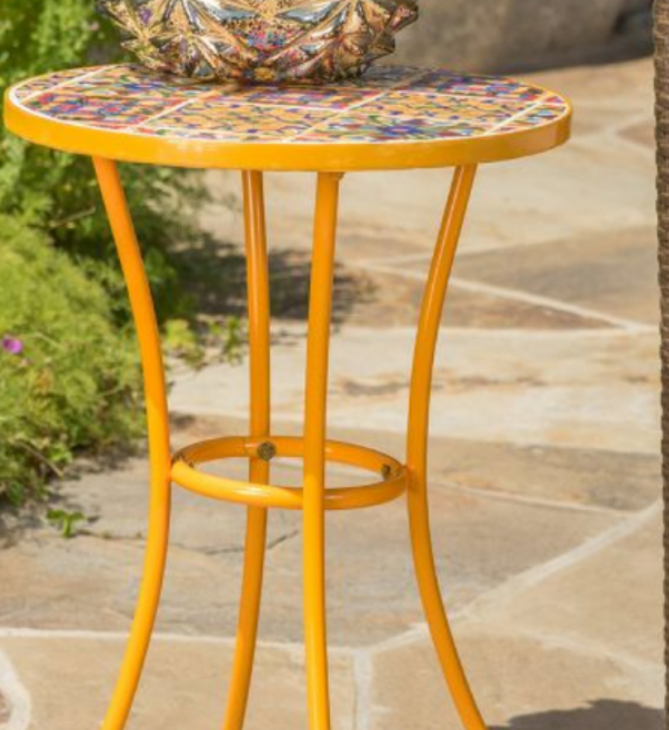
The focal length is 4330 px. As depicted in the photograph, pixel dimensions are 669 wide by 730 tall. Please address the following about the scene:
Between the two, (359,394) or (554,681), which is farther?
(359,394)

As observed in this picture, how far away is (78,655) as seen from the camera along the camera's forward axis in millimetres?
5345

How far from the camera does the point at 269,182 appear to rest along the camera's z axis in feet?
33.1

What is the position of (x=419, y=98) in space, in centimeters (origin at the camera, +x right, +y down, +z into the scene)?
(8, -24, 397)

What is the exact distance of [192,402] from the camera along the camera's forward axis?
718 cm

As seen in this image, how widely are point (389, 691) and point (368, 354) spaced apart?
254 centimetres

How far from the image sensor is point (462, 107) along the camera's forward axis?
3.92 m

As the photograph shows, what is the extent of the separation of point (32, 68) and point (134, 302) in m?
3.54

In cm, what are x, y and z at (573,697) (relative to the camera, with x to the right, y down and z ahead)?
(29, 40, 519)

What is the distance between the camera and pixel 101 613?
18.4ft

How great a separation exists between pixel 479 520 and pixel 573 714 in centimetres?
116

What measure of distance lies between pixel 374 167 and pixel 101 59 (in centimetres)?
484

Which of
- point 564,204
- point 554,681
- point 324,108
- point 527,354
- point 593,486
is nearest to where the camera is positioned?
point 324,108

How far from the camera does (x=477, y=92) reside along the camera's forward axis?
409 cm

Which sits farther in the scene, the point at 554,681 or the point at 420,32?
the point at 420,32

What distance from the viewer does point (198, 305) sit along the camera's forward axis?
8.34 meters

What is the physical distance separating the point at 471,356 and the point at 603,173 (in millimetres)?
2707

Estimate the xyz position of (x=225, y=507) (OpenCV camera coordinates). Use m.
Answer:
(-0.16, 0.21, 6.38)

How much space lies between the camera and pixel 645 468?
667cm

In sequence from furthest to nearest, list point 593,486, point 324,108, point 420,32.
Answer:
point 420,32, point 593,486, point 324,108

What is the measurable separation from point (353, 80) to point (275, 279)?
14.7 ft

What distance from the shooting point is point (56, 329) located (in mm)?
6910
